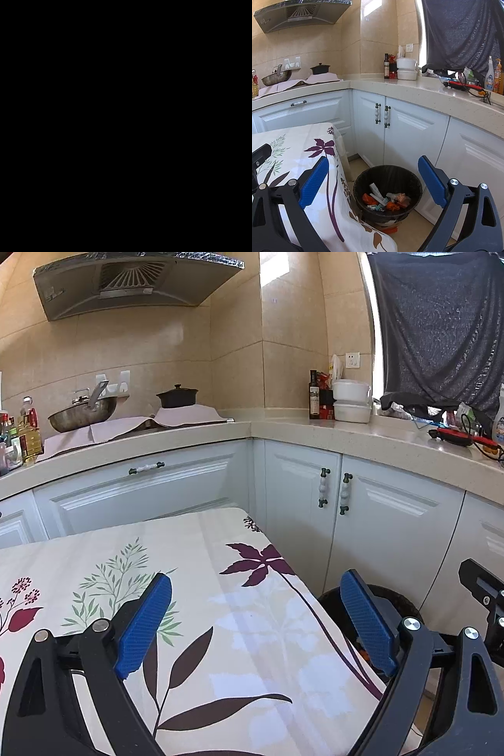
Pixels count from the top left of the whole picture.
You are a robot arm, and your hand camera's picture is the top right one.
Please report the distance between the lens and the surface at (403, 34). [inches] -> The surface at (403, 34) sits about 37.3in away.
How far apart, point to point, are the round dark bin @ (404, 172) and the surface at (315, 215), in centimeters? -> Best guess: 43.4cm.
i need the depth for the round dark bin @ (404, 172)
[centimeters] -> It's 51.5cm away.
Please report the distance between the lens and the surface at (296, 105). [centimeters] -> Approximately 67.9cm.
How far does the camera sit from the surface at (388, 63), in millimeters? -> Roughly 945mm.
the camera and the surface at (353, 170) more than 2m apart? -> nope
